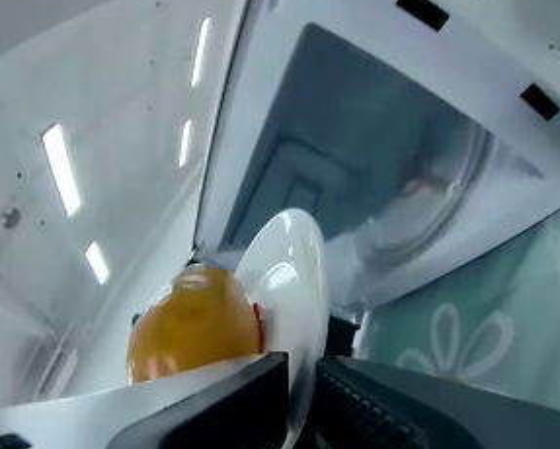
Is point 432,73 more in the foreground than point 116,120? True or false?

True

Is point 426,266 or point 63,120 the nearer one?

Point 426,266

Depth of point 98,84 from the viewer (millimeters)?

About 3171 millimetres

